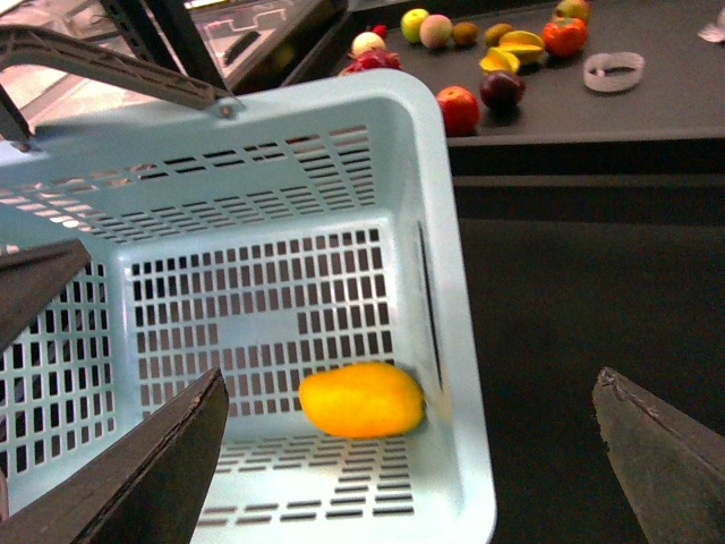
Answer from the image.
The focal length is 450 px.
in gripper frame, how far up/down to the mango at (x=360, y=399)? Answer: 8.1 inches down
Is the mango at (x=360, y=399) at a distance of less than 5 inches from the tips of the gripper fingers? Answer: no
